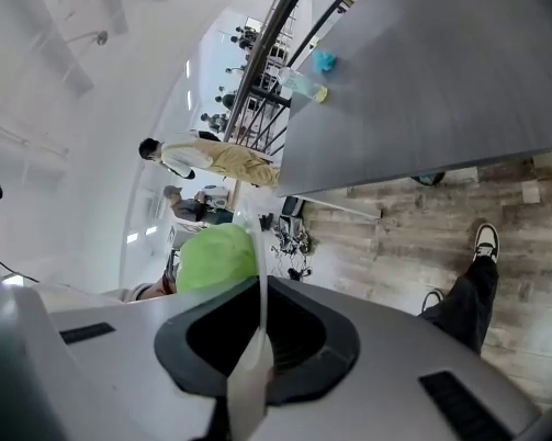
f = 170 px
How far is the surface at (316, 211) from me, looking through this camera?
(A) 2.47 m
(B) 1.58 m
(B) 1.58 m
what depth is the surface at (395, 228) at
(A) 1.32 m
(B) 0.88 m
(B) 0.88 m
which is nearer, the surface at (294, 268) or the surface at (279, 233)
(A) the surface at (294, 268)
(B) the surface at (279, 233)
(A) the surface at (294, 268)
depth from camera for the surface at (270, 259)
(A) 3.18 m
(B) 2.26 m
(B) 2.26 m
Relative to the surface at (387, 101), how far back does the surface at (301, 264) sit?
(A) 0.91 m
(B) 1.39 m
(B) 1.39 m
